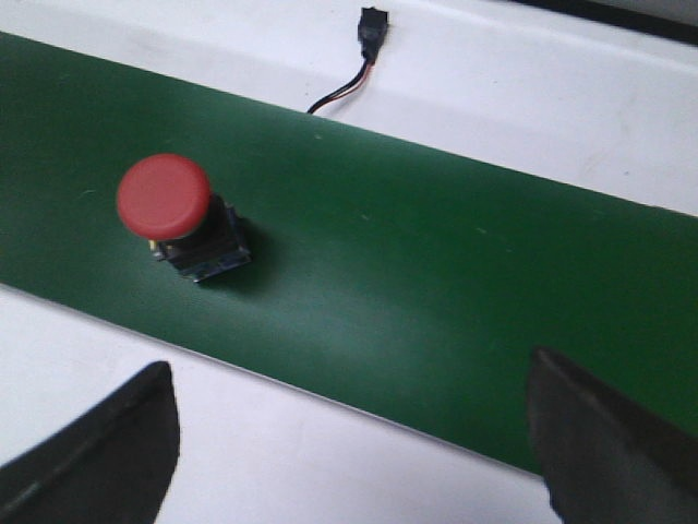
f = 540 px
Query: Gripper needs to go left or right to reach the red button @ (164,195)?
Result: Left, no doubt.
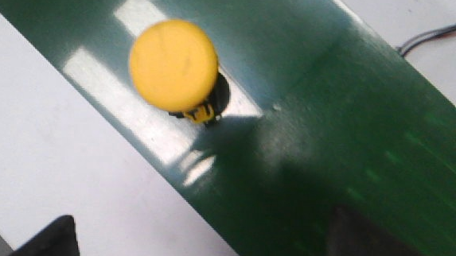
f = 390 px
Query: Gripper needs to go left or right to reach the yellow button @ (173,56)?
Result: Left, no doubt.
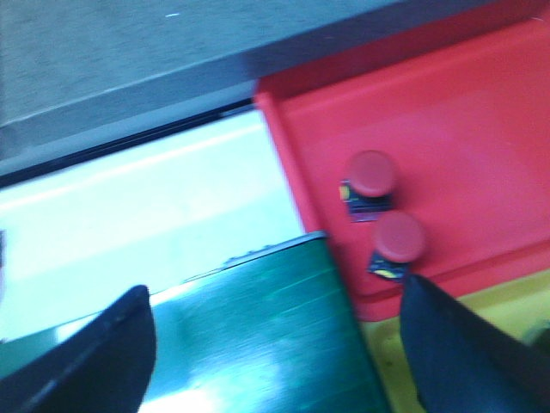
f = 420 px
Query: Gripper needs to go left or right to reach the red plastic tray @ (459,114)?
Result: Right, no doubt.
